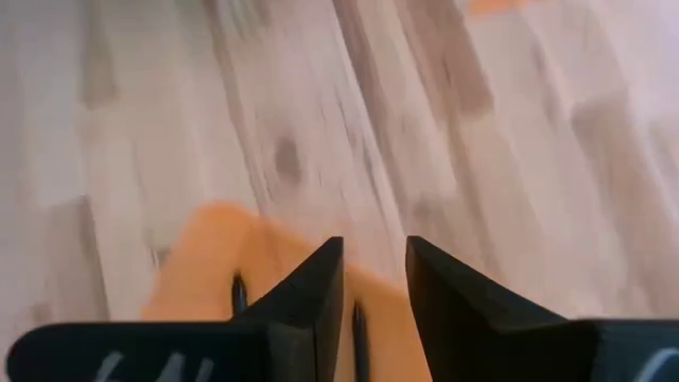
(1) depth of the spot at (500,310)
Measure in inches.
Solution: 2.4 inches
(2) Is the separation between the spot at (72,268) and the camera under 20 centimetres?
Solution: no
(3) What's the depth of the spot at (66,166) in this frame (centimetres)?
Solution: 26.3 centimetres
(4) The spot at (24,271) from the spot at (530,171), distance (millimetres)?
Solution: 375 millimetres
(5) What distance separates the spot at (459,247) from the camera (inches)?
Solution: 9.1 inches
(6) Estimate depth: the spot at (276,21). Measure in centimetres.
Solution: 26.3 centimetres
